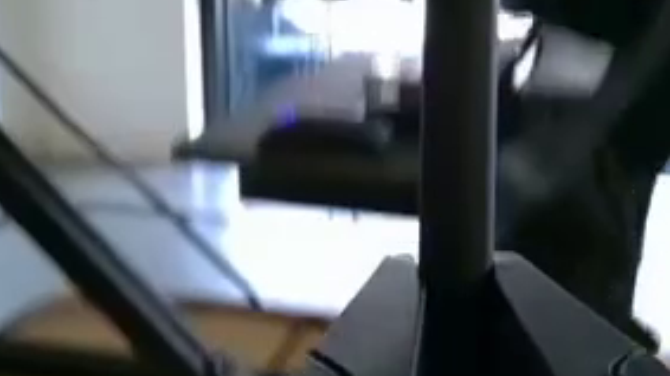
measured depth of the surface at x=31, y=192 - 15 in
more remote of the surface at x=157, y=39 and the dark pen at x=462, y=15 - the surface at x=157, y=39
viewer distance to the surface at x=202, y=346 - 15 in
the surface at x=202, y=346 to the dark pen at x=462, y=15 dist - 13 in
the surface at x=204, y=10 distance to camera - 129 in
